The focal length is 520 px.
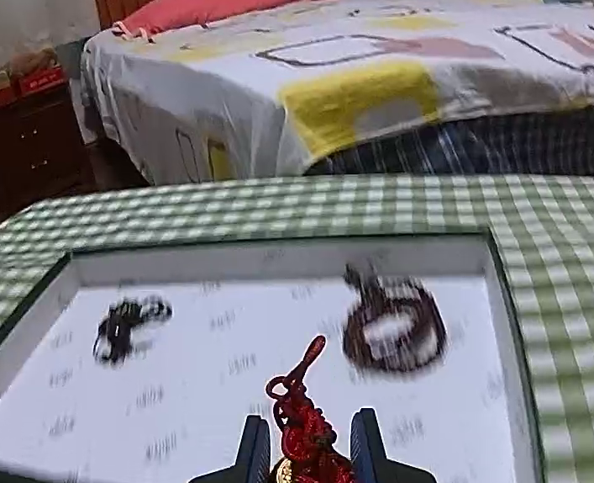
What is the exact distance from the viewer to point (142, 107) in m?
1.236

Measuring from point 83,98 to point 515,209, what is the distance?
2330mm

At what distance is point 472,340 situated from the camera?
288 mm

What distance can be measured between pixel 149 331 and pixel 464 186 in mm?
342

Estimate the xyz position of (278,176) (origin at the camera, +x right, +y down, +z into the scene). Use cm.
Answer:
(-2.2, -7.8, 61.1)

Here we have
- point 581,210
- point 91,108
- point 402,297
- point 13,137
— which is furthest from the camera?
point 91,108

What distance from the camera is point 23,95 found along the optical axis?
1.931 meters

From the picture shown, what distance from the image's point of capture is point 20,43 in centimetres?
203.2

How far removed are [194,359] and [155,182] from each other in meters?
1.177

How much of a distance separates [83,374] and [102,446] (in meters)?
0.071

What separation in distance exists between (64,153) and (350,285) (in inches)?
81.88

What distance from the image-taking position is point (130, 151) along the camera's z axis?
1.636 metres

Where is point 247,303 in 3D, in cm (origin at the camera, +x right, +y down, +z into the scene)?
(-3.4, 4.3, 35.5)

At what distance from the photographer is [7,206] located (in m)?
2.056

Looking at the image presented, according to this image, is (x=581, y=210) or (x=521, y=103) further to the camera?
(x=521, y=103)

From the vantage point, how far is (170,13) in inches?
78.10

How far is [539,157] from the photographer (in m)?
0.797

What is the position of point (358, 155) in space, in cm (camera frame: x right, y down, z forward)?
(7.5, -10.7, 63.1)

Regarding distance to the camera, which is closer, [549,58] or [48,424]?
[48,424]

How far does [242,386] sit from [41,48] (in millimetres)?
2370

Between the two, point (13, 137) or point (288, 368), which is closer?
point (288, 368)

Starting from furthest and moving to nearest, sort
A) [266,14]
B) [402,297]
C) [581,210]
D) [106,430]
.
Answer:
[266,14] > [581,210] > [402,297] > [106,430]

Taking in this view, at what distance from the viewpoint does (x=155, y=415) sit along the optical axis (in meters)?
0.276
